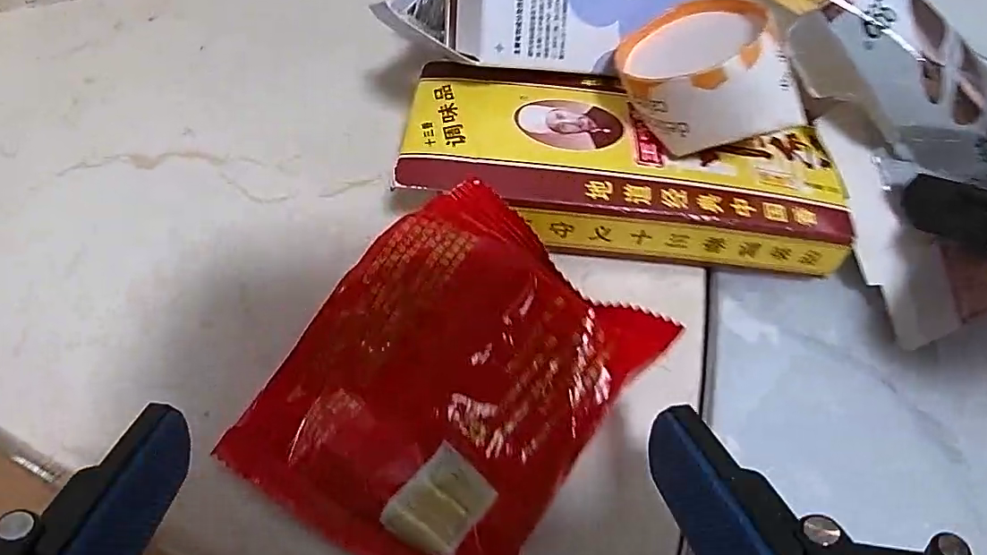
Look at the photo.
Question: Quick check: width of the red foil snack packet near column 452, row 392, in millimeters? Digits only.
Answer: 73

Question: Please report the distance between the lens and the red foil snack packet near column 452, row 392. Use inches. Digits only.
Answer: 5

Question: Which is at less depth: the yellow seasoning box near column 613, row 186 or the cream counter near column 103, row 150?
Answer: yellow seasoning box

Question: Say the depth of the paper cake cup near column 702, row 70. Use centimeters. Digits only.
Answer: 12

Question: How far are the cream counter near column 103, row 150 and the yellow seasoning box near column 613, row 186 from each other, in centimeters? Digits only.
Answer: 21

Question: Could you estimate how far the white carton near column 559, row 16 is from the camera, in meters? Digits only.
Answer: 0.15

